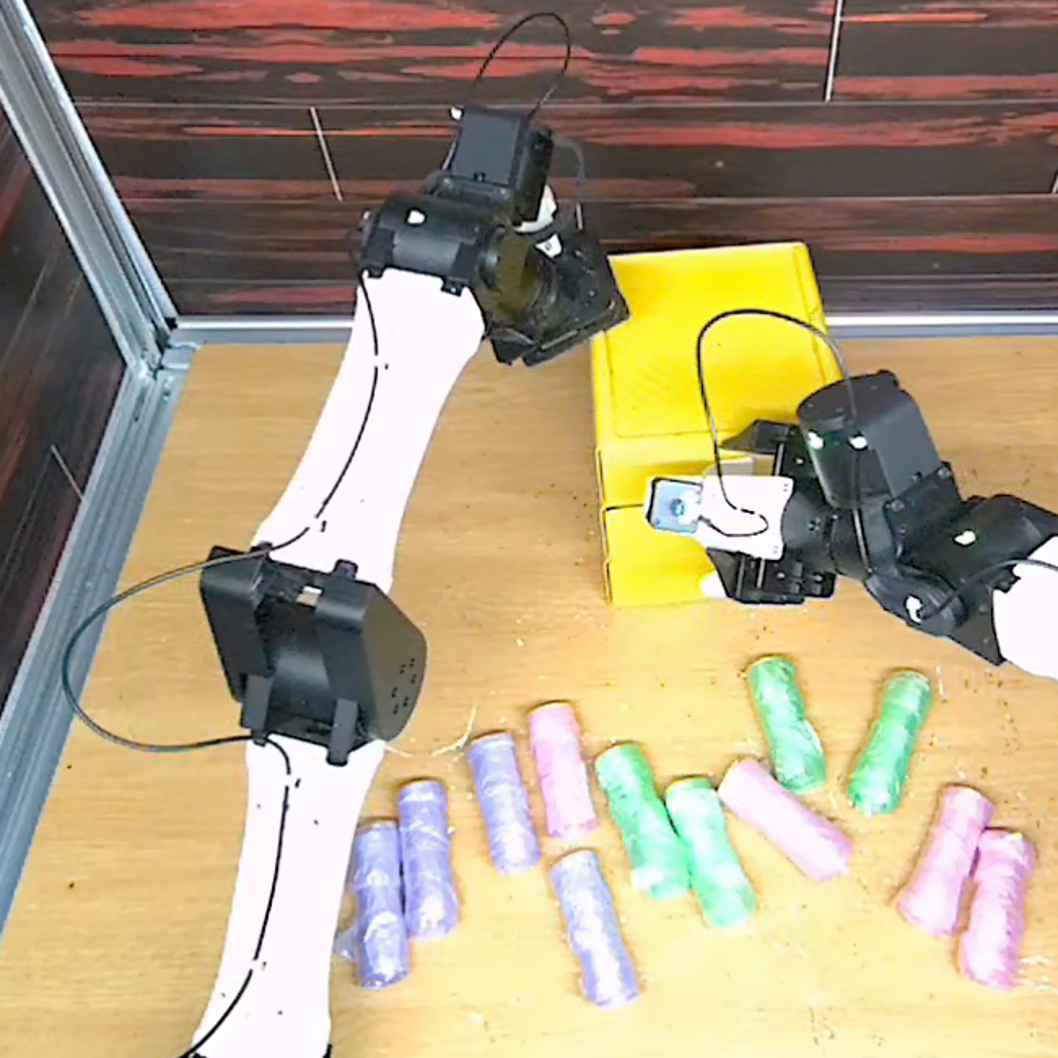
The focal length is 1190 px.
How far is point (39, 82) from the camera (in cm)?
100.8
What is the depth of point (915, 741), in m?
0.94
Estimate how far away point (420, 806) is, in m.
0.89
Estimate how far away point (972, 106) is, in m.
1.05
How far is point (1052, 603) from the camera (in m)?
0.58
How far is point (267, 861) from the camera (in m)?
0.65
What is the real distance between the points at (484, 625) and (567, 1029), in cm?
32.9
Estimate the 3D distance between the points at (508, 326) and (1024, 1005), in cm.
58.8
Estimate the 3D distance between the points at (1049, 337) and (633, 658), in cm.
55.1
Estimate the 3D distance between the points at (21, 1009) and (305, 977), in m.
0.31
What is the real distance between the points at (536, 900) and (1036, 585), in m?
0.47
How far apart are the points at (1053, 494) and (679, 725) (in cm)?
42.2
